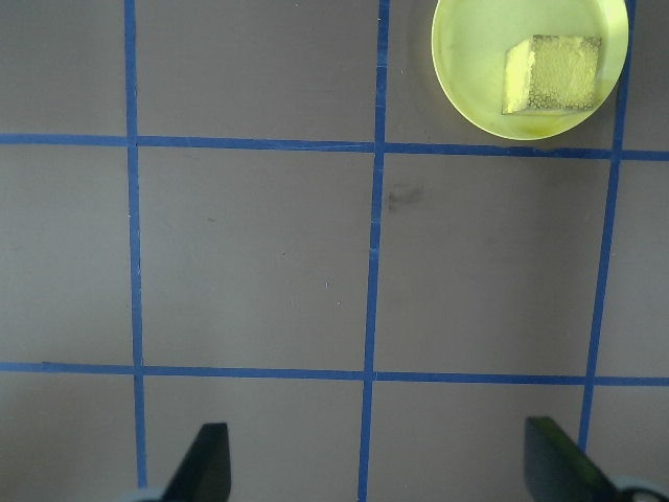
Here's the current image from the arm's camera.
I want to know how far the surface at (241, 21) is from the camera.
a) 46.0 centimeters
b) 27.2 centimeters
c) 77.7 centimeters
a) 46.0 centimeters
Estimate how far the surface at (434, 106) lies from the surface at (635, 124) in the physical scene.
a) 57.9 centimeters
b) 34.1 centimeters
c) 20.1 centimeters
c) 20.1 centimeters
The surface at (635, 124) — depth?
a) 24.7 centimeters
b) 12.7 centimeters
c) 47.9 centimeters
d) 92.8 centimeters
c) 47.9 centimeters
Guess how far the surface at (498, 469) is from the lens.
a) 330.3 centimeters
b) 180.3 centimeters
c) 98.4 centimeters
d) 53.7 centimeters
d) 53.7 centimeters
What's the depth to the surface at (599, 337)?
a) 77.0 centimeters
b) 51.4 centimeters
b) 51.4 centimeters
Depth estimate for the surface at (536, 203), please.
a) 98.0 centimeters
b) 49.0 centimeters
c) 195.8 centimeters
b) 49.0 centimeters
